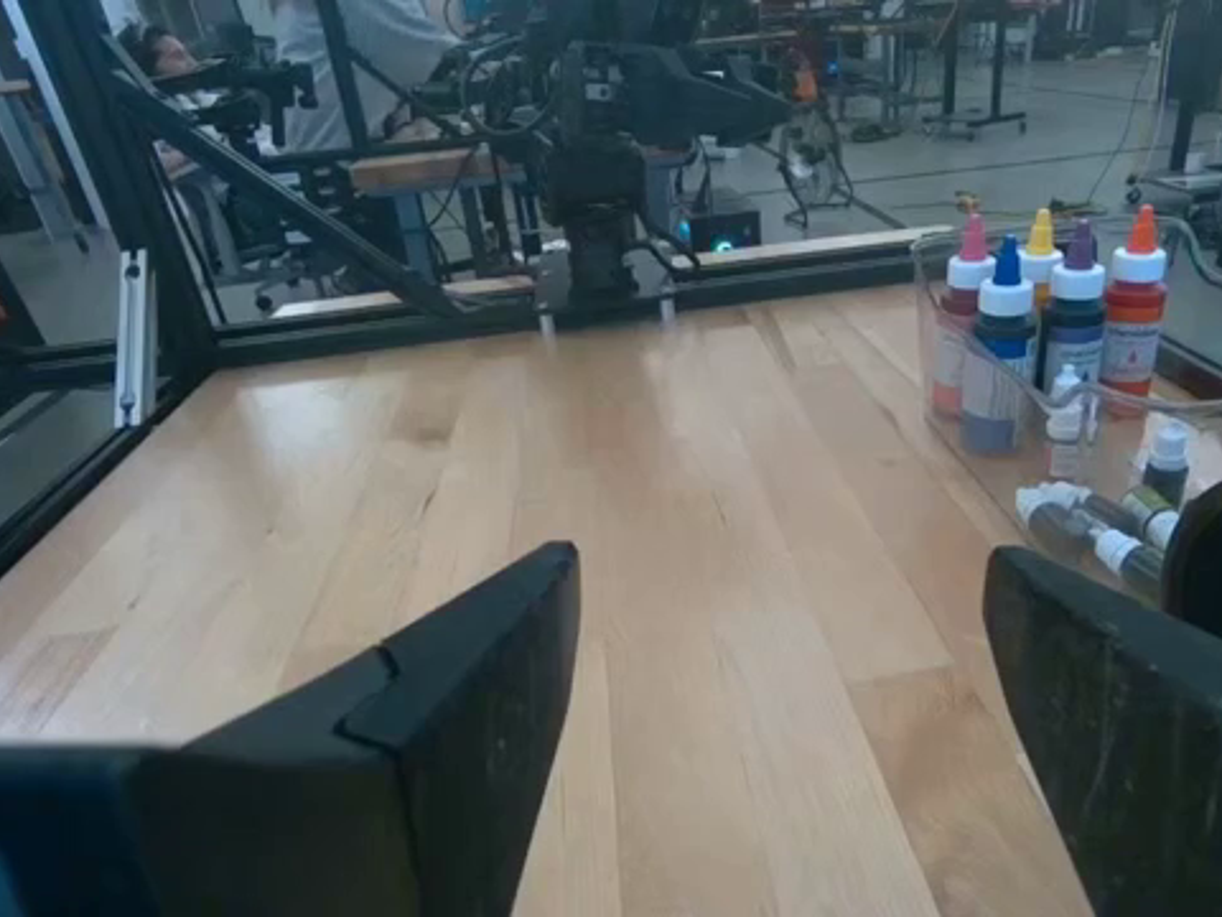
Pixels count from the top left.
Prompt: Depth of the white cap near [1136, 268] from the viewer? No need to be exact.
Response: About 447 mm.

Prompt: Would you mind estimating how wide the bottle near [991, 398] is? No need to be exact.
Response: About 34 mm.

Prompt: how long the bottle near [991, 398] in real life
No need to be exact.
Response: About 104 mm.

